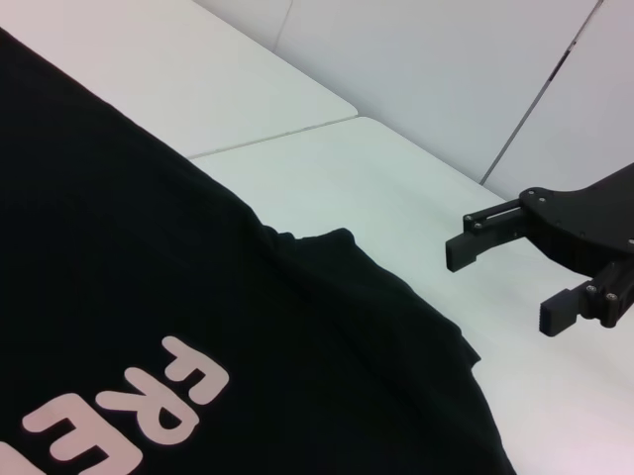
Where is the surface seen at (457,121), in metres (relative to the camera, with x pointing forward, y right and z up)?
(0.817, 0.198, 0.162)

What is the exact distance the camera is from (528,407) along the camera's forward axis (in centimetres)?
45.7

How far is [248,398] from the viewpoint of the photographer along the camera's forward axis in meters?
0.35

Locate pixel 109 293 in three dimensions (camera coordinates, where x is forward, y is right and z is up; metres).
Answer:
(0.372, -0.123, -0.032)

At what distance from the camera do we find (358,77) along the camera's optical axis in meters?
0.87

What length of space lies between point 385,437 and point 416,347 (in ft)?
0.27

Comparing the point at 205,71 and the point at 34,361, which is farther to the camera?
the point at 205,71

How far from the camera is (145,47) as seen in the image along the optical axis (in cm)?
71.4

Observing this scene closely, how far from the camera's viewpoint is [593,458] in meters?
0.44

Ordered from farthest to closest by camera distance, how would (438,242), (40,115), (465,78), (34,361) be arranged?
(465,78)
(438,242)
(40,115)
(34,361)

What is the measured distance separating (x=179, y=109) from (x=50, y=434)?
0.41m

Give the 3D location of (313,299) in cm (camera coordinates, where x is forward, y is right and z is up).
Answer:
(44.2, 0.3, -4.3)

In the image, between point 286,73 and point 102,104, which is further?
point 286,73

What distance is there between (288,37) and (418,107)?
0.23 metres

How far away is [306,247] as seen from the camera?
0.49 m

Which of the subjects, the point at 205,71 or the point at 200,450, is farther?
the point at 205,71

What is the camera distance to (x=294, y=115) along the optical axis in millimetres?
746

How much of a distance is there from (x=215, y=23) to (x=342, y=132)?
29.6 centimetres

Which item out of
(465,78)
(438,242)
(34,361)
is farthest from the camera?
(465,78)

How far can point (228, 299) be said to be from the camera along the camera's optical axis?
41.6 centimetres

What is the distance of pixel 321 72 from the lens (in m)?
0.90

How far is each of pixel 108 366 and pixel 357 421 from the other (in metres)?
0.15

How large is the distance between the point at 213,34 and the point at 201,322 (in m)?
0.59
